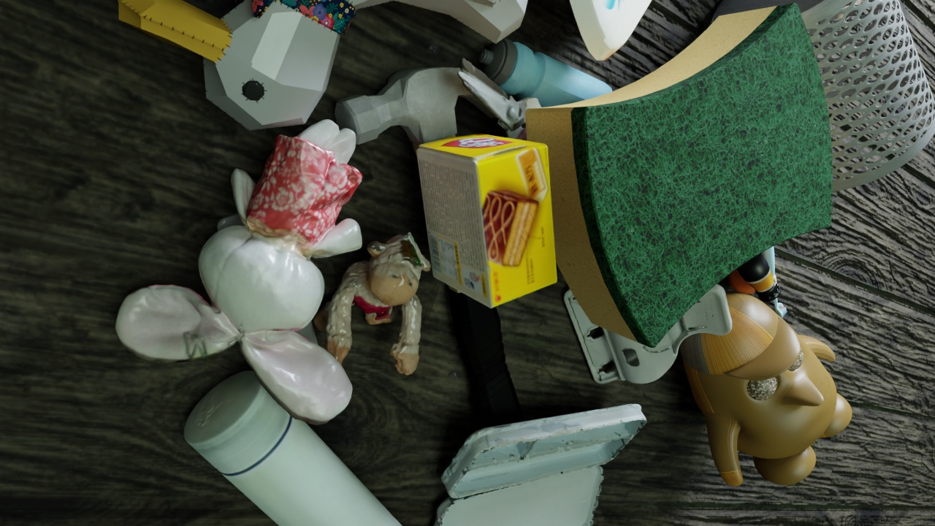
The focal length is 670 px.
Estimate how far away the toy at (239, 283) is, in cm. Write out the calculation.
Edges: (321, 120), (321, 424)
Real size across the line of sight ~ 19.9 cm
Apparent size = 424 - 120 = 304 px
Depth = focal length * real size / apparent size = 670 * 19.9 / 304 = 43.9 cm
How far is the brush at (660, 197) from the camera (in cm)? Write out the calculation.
Edges: (556, 251), (829, 116)
Real size across the line of sight ~ 25.0 cm
Apparent size = sqrt((829 - 556)**2 + (251 - 116)**2) = 305 px
Depth = focal length * real size / apparent size = 670 * 25.0 / 305 = 54.9 cm
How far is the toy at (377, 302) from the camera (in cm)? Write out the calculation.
Edges: (407, 233), (407, 375)
Real size across the line of sight ~ 10.6 cm
Apparent size = 375 - 233 = 142 px
Depth = focal length * real size / apparent size = 670 * 10.6 / 142 = 50.0 cm
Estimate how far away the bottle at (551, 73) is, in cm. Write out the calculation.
Edges: (482, 50), (591, 98)
Real size across the line of sight ~ 9.8 cm
Apparent size = sqrt((591 - 482)**2 + (98 - 50)**2) = 119 px
Depth = focal length * real size / apparent size = 670 * 9.8 / 119 = 55.2 cm
